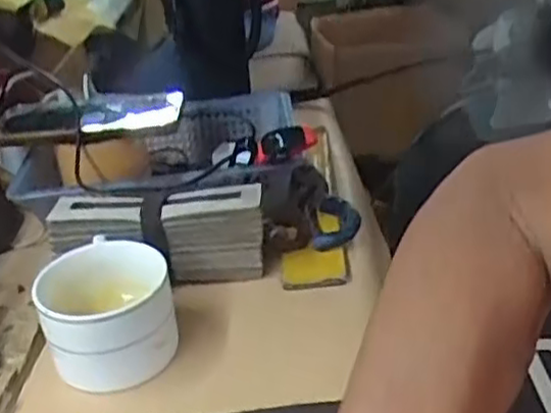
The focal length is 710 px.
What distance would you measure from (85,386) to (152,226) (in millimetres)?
125

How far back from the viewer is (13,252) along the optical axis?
1.955 feet

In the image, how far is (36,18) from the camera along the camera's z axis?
1.609m

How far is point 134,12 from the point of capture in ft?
6.555

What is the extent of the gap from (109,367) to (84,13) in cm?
140.4

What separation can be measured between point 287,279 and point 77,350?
0.539 ft

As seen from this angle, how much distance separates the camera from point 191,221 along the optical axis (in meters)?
0.510

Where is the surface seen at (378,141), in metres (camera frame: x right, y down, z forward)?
(0.146, -0.094, 1.021)

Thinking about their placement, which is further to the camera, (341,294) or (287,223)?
(287,223)

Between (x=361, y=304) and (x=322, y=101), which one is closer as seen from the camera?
(x=361, y=304)

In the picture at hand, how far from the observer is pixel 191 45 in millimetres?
723

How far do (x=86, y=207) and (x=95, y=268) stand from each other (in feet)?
0.187

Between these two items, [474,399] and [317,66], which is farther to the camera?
[317,66]

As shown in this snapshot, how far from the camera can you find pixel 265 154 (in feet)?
1.792

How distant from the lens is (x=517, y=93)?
0.812m

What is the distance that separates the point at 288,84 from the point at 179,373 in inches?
59.39

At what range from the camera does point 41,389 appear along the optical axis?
1.472 ft

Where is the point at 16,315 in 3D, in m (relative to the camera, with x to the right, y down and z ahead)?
(-0.186, 0.079, 0.502)

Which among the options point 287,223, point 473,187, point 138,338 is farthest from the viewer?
point 287,223

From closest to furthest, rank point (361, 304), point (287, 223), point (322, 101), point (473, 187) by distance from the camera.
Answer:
point (473, 187) < point (361, 304) < point (287, 223) < point (322, 101)

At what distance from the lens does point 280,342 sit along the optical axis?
1.528ft

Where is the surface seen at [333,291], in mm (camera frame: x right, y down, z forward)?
(41, 61, 510)

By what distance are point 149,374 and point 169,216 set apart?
0.393ft
